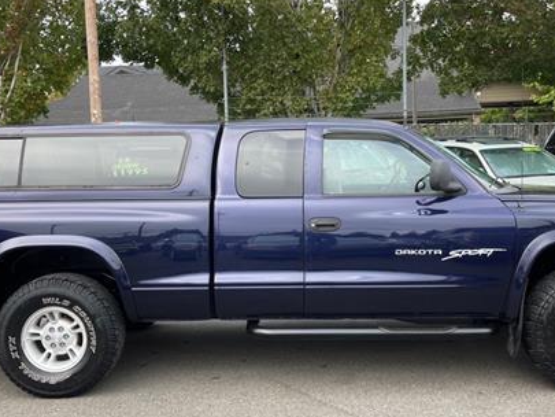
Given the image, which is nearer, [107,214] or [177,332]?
[107,214]

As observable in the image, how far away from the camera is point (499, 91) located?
30846 mm

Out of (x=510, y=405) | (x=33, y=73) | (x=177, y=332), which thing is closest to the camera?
(x=510, y=405)

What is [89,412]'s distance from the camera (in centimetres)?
418

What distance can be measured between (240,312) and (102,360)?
3.04 feet

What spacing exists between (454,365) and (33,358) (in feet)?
9.35

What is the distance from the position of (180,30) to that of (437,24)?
21.4 ft

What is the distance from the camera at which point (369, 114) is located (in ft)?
82.8

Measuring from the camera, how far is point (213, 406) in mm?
4198

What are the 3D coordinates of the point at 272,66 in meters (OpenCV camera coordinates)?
(-0.12, -3.13, 15.02)

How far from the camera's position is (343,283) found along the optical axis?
4.24 metres

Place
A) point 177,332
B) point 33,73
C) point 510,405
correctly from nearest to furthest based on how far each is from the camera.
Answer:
point 510,405
point 177,332
point 33,73

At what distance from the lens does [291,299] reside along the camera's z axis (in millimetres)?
4309

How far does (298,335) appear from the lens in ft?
14.4

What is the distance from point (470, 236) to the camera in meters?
4.18

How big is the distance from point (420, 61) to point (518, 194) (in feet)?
47.6

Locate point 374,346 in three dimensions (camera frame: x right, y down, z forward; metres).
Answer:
(0.76, 1.07, 5.26)

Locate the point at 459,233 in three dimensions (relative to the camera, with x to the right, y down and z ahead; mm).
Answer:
(1128, 157, 4186)

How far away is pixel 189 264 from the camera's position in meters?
4.28

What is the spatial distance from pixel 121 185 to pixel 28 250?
71 cm

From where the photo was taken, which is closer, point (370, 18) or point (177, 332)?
point (177, 332)

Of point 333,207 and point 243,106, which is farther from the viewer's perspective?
point 243,106

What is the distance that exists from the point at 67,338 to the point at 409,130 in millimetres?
2624
